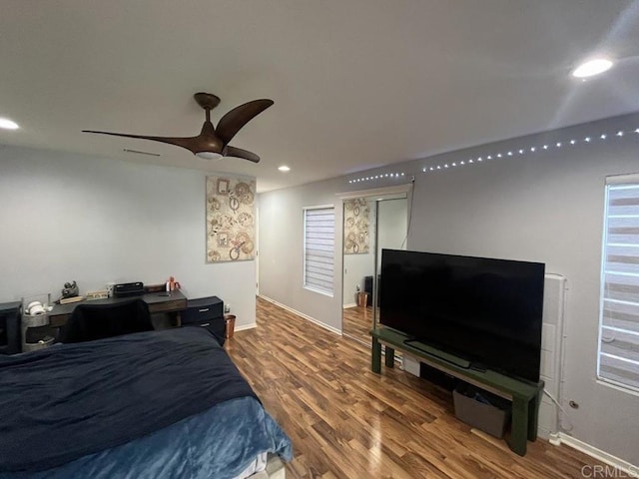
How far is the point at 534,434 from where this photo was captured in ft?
7.64

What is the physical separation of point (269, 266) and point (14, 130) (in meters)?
4.56

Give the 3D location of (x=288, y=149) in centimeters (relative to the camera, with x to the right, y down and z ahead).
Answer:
(-34, -97, 302)

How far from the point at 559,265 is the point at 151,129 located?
12.0ft

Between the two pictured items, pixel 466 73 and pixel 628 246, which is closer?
pixel 466 73

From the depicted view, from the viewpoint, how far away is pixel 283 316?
547cm

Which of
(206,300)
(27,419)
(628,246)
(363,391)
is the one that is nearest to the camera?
(27,419)

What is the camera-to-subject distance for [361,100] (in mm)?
1880

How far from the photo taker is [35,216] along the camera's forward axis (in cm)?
331

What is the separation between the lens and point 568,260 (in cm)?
229

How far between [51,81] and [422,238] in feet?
11.2

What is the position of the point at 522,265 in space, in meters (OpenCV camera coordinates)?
(1.67, 0.22, 2.31)

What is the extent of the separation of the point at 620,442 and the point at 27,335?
5.46 meters

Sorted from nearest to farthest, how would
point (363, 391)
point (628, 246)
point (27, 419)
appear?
1. point (27, 419)
2. point (628, 246)
3. point (363, 391)

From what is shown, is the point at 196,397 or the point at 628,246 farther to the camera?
the point at 628,246

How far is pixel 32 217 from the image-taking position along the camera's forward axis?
3.29 m

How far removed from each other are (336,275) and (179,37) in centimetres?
377

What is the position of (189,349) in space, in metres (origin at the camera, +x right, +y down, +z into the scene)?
(-1.04, 0.88, 2.25)

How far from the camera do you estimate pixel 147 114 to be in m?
2.14

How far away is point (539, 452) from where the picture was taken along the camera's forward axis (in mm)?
2201

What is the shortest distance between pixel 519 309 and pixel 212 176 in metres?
4.20

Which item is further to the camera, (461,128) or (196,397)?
(461,128)

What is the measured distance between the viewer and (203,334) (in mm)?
2680
